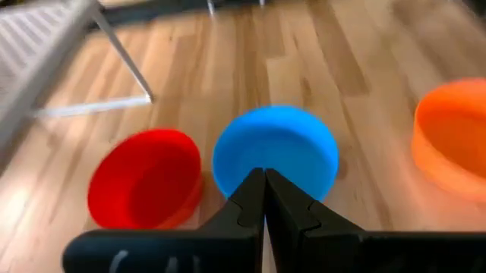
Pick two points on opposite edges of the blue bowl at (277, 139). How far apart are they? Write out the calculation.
True span ≈ 12.3 cm
Edge pixels: (214, 150), (338, 154)
Span in pixels = sqrt((338 - 214)^2 + (154 - 150)^2) = 124 px
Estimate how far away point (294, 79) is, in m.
0.361
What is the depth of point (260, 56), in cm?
40.6
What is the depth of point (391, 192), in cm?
24.3
